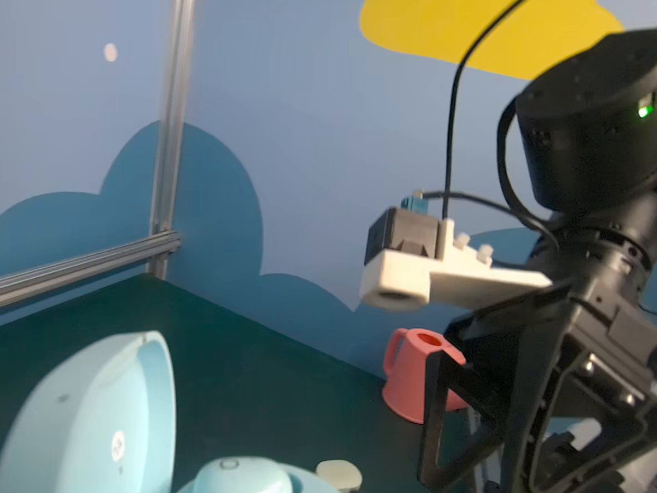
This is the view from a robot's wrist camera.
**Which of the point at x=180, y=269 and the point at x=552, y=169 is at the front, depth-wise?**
The point at x=552, y=169.

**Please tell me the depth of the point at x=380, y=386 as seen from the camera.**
Around 0.688 m.

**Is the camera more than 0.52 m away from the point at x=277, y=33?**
Yes.

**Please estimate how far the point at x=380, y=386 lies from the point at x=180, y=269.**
Around 0.477 m.

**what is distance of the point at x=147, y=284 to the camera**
Around 0.724 m.

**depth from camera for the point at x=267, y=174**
Around 0.717 m.

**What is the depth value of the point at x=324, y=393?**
Around 0.607 m.

